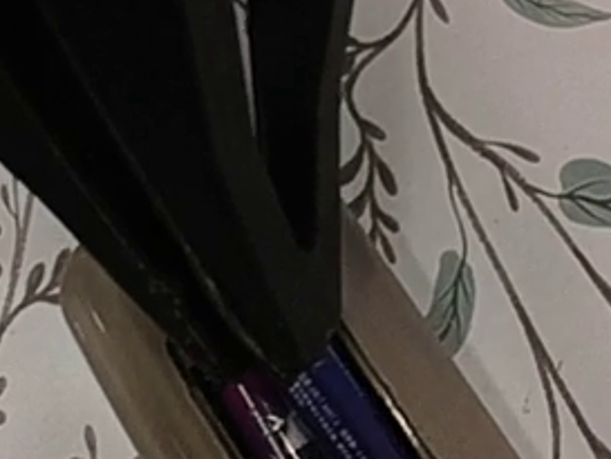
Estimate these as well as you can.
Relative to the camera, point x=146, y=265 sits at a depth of 3.5 inches.
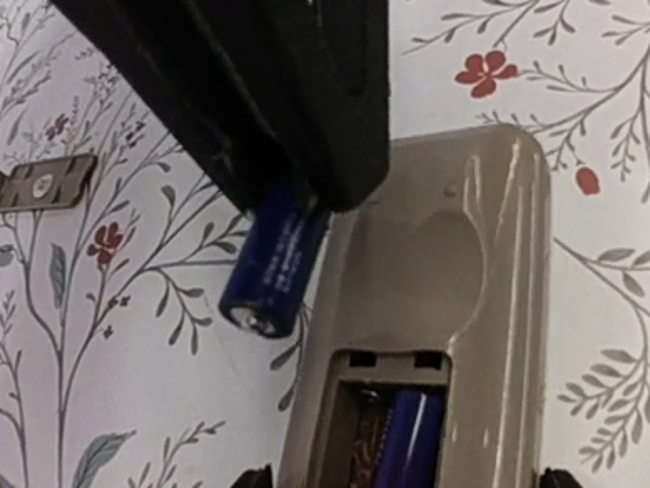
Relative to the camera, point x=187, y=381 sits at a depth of 5.5 inches.
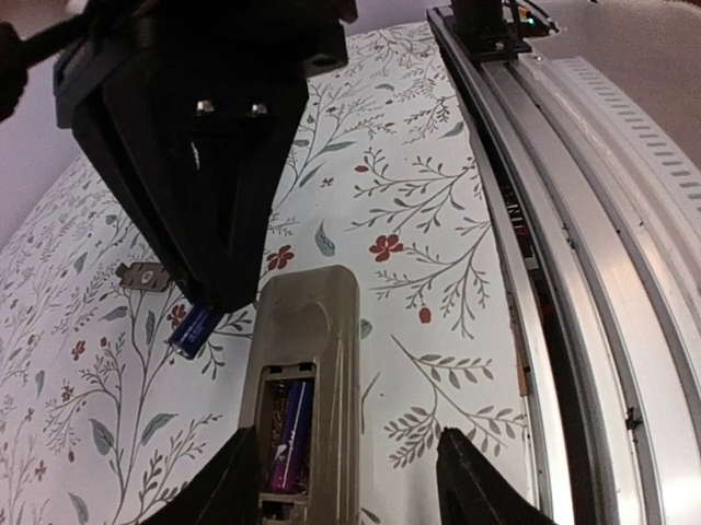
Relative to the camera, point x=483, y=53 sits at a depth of 12.8 inches.
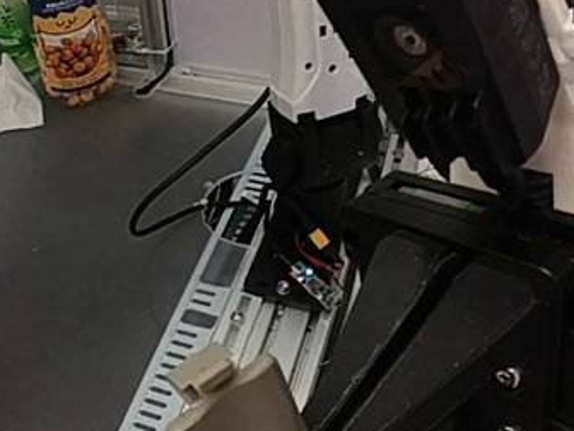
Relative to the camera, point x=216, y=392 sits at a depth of 3.8 inches.
